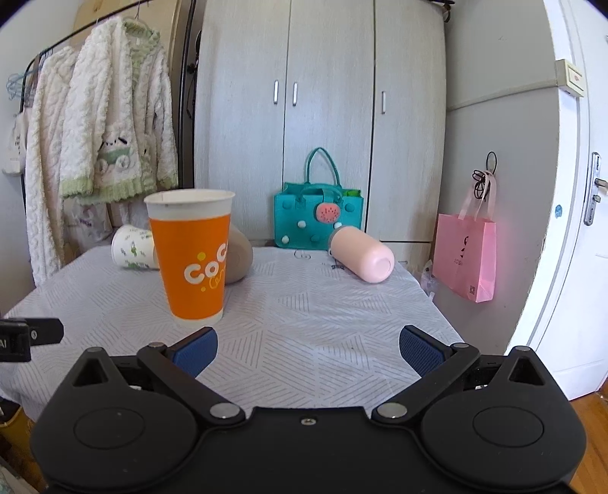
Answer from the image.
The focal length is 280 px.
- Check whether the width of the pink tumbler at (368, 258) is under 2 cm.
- no
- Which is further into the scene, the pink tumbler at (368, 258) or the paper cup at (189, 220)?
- The pink tumbler lies farther out.
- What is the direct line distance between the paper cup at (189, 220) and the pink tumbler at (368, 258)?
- Close to 24.8 cm.
